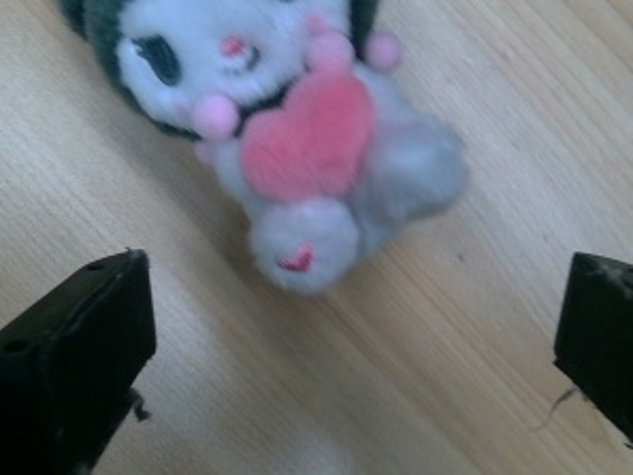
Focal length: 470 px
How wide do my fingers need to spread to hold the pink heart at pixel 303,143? 2.7 cm
